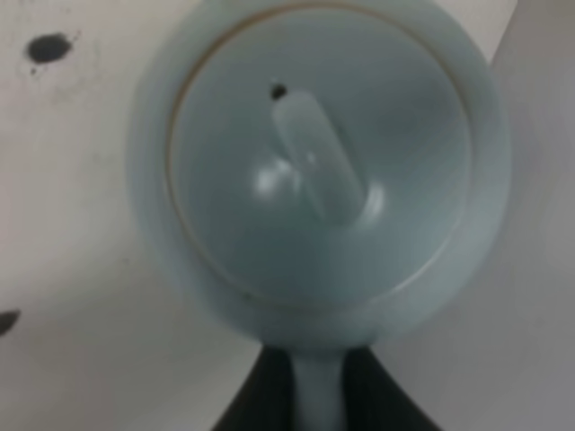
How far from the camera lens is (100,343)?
0.663ft

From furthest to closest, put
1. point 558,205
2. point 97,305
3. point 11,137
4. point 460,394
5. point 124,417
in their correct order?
point 460,394
point 558,205
point 97,305
point 11,137
point 124,417

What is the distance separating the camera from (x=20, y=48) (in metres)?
0.143

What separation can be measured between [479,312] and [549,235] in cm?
5.7

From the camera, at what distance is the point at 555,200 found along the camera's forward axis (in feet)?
0.935

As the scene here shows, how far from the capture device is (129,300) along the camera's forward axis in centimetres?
20.1

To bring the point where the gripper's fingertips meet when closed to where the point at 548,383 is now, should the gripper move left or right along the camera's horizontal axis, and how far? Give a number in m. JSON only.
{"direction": "right", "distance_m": 0.039}

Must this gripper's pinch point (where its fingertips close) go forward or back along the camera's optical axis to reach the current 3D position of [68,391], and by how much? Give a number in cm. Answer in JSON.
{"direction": "back", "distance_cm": 2.8}

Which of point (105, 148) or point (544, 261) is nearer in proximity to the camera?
point (105, 148)

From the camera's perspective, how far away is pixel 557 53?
28.2 centimetres

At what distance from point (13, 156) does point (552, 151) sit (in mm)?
250

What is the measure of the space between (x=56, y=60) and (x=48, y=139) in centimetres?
2.3

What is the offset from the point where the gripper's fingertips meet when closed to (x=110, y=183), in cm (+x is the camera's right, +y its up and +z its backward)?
(-6.0, 4.1, -5.5)

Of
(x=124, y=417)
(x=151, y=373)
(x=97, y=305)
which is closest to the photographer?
(x=124, y=417)

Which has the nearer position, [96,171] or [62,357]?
[96,171]

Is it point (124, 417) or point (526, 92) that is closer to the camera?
point (124, 417)

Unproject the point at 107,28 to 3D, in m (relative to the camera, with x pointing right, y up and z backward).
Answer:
(-0.050, 0.052, -0.153)

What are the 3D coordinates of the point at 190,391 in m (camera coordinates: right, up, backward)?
(-0.044, -0.078, -0.245)

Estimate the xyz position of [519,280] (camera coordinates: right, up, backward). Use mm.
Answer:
(124, -34, -298)

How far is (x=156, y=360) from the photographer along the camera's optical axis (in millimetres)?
224

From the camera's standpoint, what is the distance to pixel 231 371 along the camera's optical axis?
25.6cm

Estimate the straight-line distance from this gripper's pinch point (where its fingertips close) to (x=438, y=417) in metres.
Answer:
0.240

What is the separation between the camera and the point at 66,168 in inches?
6.48

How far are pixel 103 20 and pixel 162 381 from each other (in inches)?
5.76

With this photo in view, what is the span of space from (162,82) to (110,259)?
2.56 inches

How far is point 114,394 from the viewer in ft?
0.323
